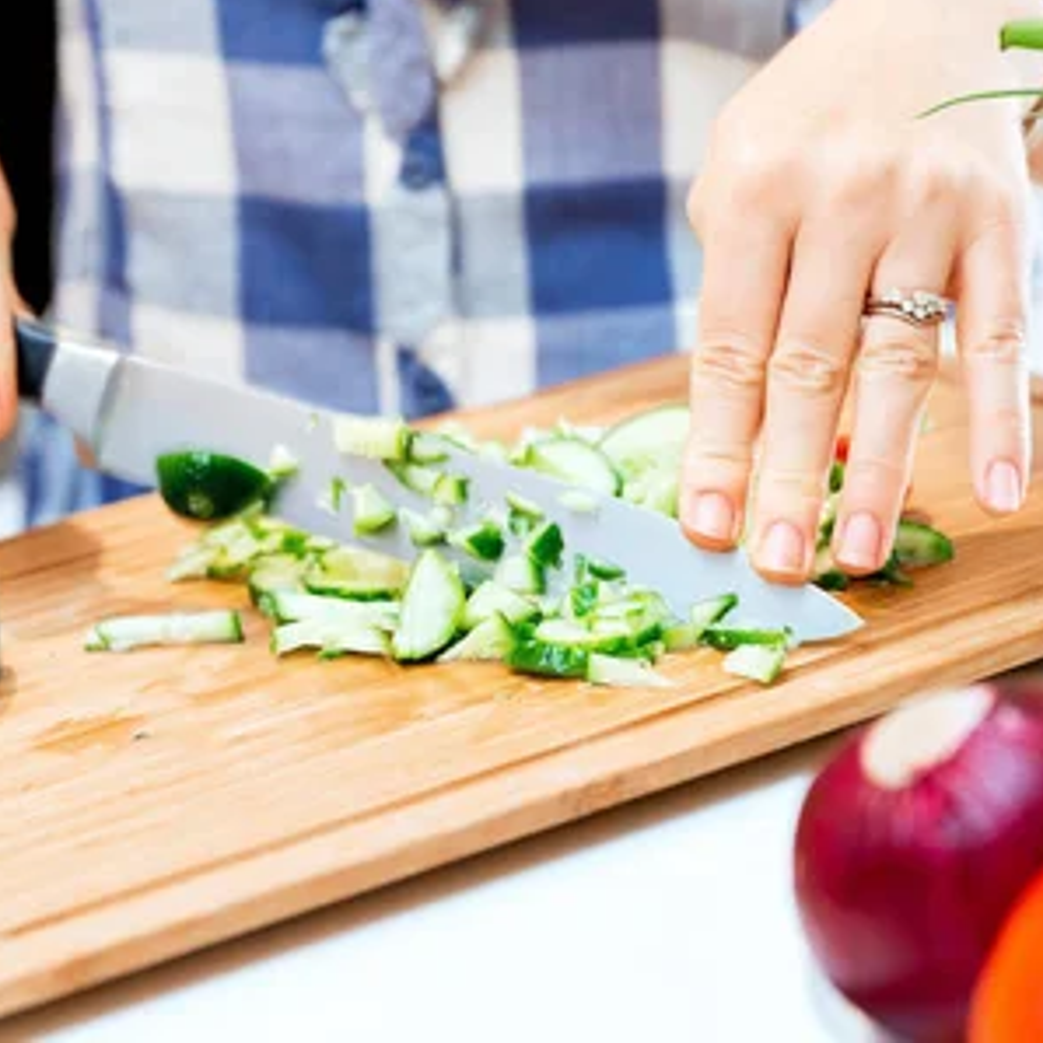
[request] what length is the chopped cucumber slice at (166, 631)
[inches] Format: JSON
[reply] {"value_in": 1.5}
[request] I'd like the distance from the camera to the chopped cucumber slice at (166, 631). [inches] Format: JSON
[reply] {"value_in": 38.7}
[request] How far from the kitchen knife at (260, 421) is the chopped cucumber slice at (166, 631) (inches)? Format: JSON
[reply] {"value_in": 3.6}
